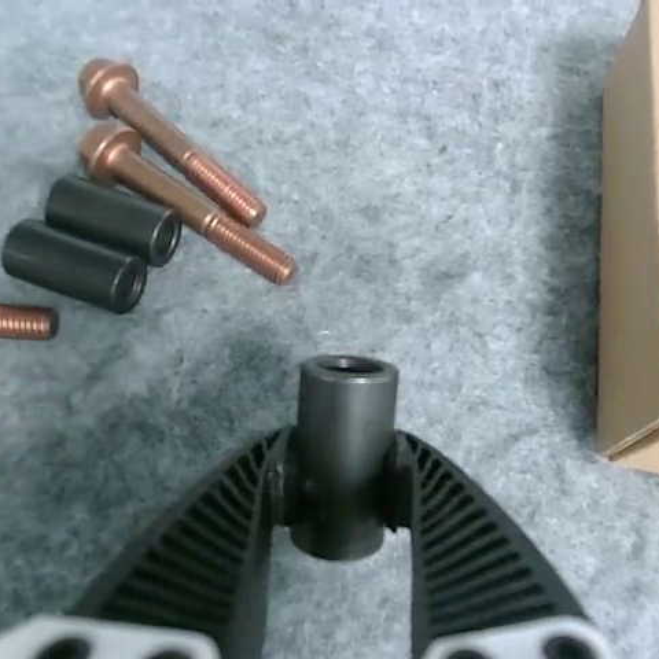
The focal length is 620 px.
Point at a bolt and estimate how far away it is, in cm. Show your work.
Pixel: (109, 83)
Endpoints: (85, 65), (245, 224)
Size in the image = √((245 − 85)² + (224 − 65)²) = 226 px
True size ≈ 7.1 cm
Depth = focal length × true size / size in the image = 620 × 7.1 / 226 = 19.5 cm
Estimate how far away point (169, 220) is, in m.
0.174
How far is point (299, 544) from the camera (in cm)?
12.4
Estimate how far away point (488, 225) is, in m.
0.203
